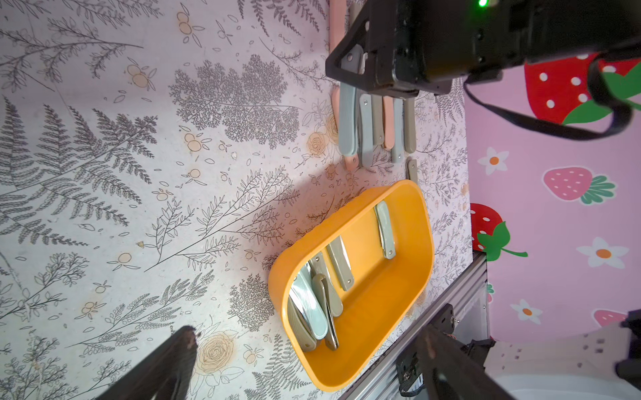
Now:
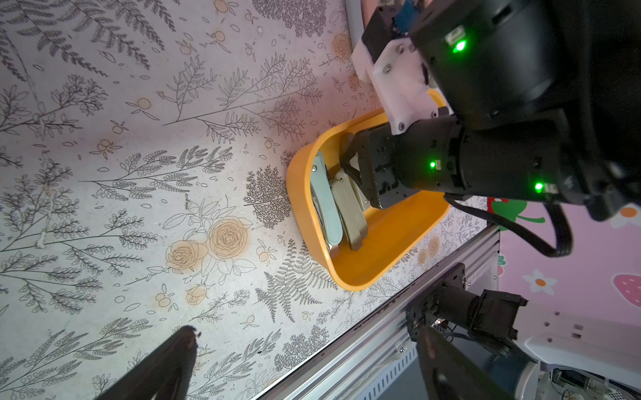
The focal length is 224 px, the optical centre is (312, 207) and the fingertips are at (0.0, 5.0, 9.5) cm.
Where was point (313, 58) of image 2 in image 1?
[288, 163]
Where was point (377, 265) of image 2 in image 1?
[361, 352]
